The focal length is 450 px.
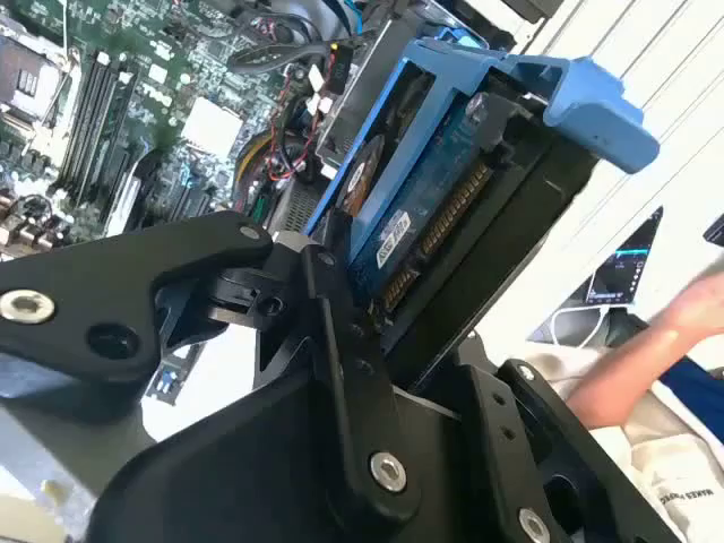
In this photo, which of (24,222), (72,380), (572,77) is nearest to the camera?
(72,380)

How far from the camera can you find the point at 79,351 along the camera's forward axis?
0.206 ft

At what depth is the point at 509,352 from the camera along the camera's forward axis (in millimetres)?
587

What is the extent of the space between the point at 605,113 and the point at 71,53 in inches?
18.07

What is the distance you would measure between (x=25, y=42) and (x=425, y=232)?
447 millimetres

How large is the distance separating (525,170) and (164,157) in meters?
0.424

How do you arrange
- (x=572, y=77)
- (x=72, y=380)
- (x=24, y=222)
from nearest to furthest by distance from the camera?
1. (x=72, y=380)
2. (x=572, y=77)
3. (x=24, y=222)

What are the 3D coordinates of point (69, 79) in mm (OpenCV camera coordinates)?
(-263, -171, 400)

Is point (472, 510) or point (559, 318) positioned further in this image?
point (559, 318)

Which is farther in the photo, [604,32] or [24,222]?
[24,222]

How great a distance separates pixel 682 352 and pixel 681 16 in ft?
1.563

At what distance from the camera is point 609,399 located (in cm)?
67.2

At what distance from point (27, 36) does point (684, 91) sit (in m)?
0.589

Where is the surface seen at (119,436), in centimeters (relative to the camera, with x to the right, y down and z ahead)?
(-3.6, 2.5, 6.6)

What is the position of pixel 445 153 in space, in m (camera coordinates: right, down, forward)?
(0.021, -0.029, 0.112)

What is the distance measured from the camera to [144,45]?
1.275ft

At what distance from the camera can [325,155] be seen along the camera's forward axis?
302 mm

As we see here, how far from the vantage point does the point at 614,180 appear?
1.517 feet

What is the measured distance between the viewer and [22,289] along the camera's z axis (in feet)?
0.217

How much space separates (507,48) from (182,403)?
1.352ft

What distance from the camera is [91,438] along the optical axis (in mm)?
64

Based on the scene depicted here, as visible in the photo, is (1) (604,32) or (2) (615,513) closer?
(2) (615,513)

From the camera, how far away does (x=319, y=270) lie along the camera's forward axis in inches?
4.21
